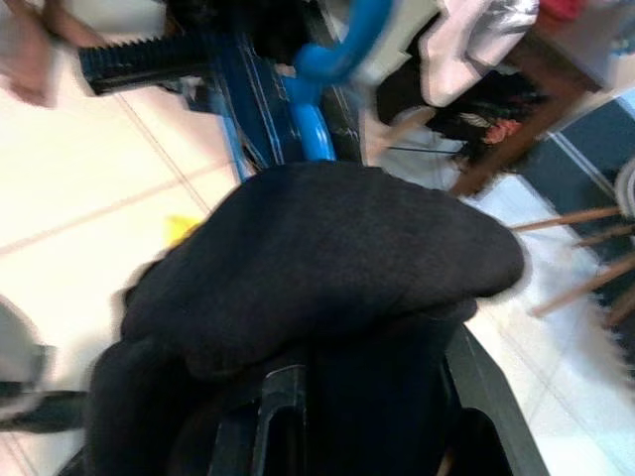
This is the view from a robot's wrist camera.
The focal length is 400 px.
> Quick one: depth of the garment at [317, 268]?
roughly 7.1 centimeters
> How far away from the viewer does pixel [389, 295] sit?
roughly 6.8 centimeters
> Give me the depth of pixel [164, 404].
roughly 8.7 centimeters
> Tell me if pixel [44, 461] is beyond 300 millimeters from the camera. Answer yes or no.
yes
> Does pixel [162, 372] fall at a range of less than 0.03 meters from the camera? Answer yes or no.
no
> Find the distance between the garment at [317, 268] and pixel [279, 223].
roughly 1.2 centimeters
